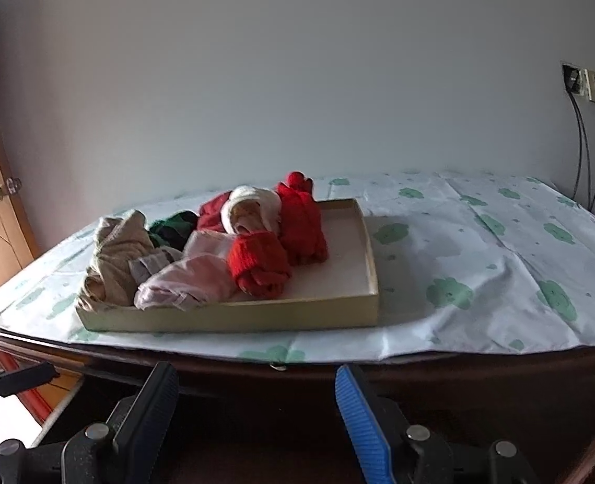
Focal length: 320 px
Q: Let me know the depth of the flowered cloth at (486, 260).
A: About 0.320 metres
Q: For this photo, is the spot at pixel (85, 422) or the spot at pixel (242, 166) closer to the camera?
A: The spot at pixel (85, 422)
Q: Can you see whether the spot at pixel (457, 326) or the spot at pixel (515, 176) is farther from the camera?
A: The spot at pixel (515, 176)
